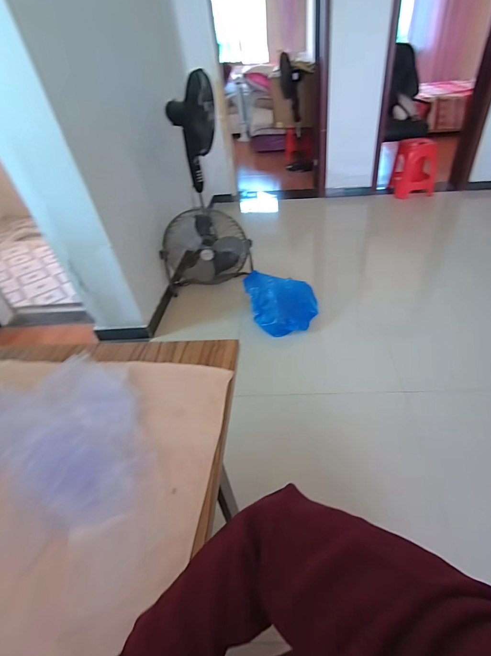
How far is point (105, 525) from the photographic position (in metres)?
0.43

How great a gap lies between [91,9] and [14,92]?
483 millimetres

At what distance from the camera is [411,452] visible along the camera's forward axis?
154.2 cm

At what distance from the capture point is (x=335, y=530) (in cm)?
23.6

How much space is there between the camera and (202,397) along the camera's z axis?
0.57 metres

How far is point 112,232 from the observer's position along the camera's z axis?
1.53m

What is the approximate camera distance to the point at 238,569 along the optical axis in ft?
0.87

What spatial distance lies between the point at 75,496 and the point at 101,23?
1.71m

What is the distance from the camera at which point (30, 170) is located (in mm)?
1302

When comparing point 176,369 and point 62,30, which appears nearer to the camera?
point 176,369

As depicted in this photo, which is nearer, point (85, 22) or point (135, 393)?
point (135, 393)

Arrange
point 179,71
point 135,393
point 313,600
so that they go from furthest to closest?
point 179,71
point 135,393
point 313,600

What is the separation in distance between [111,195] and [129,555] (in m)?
1.46

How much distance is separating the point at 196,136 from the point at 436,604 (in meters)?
2.13

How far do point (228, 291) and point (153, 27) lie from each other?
1.36m

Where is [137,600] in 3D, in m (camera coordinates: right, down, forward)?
(-0.114, 0.300, 0.383)

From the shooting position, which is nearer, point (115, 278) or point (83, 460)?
point (83, 460)

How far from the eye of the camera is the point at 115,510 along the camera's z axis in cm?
44.6

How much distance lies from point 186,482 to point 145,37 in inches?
76.78

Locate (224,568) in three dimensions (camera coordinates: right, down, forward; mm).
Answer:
(-14, 194, 271)

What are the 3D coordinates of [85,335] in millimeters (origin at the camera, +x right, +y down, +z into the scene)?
(-907, 36, 2010)

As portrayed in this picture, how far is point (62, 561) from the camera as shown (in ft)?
1.37

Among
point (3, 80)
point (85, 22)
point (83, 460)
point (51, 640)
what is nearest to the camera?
point (51, 640)
